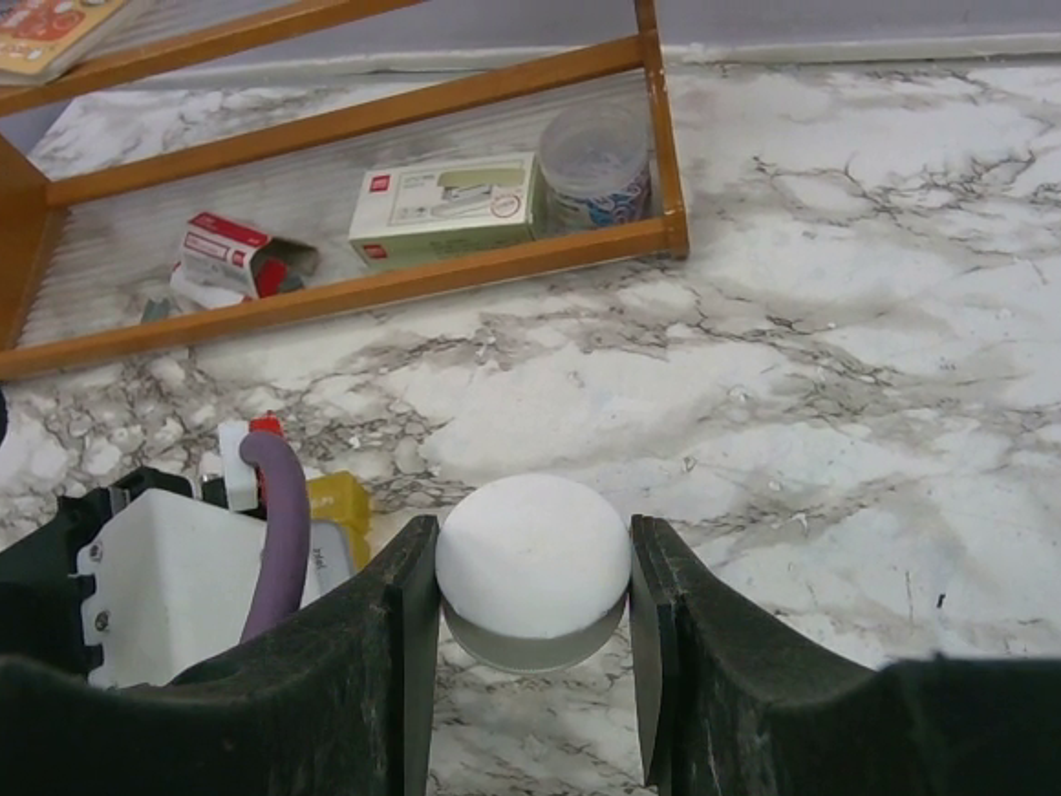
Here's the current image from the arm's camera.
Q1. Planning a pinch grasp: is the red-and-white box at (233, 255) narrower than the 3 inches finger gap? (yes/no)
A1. Yes

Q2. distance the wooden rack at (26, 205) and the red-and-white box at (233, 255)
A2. 9.5 inches

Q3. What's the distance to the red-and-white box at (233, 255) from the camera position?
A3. 16.9 inches

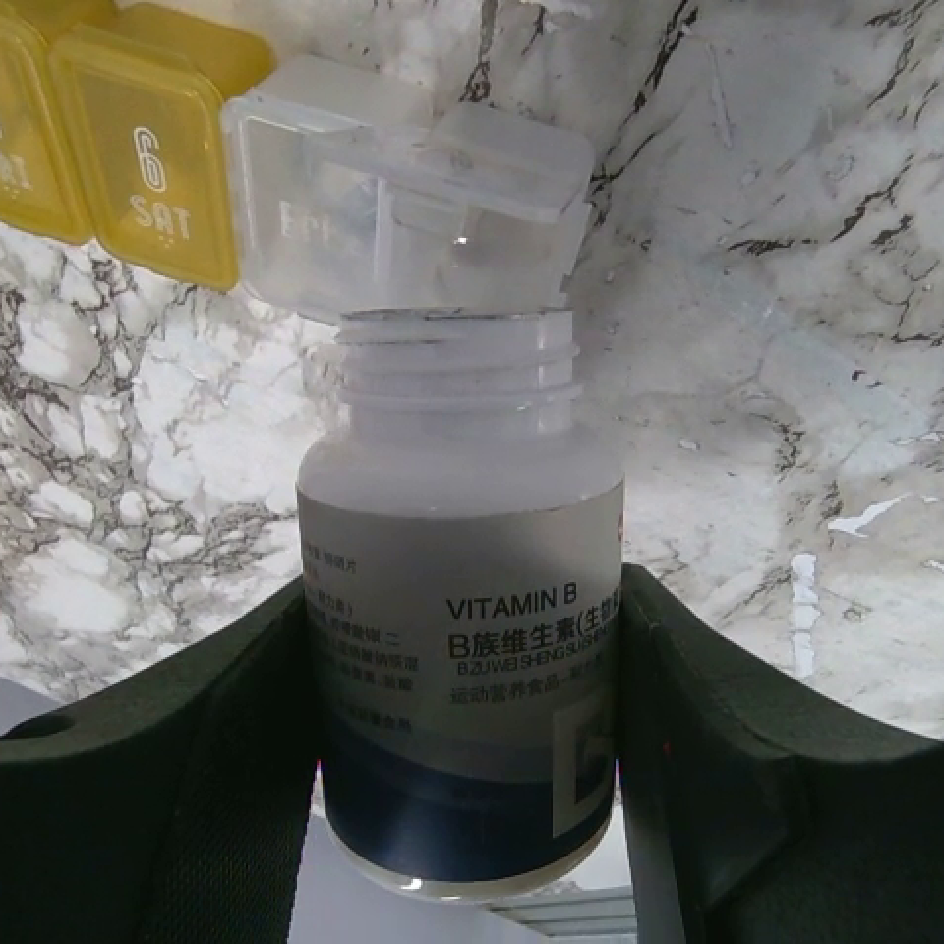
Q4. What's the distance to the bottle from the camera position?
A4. 3.9 inches

